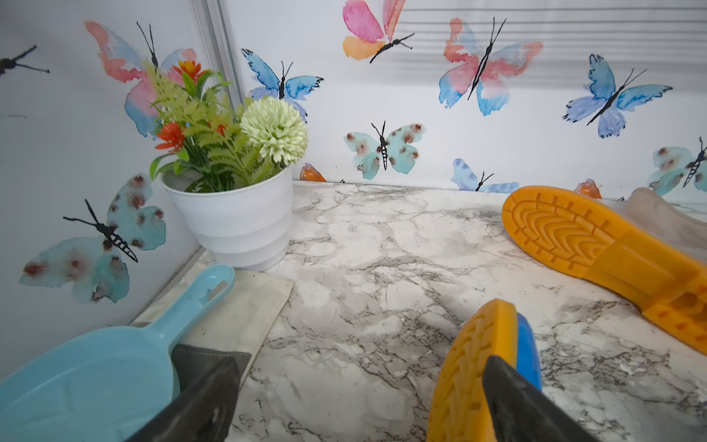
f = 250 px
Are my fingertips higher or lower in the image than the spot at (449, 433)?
The fingertips are higher in the image.
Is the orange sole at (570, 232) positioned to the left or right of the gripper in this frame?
Right, I think.
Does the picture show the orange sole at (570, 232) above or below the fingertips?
The orange sole at (570, 232) appears above the fingertips in the picture.
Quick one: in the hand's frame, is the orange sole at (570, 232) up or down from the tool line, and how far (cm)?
Move the gripper 4.5 centimeters down.
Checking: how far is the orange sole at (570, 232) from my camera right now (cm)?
Somewhere near 27.9 centimeters.
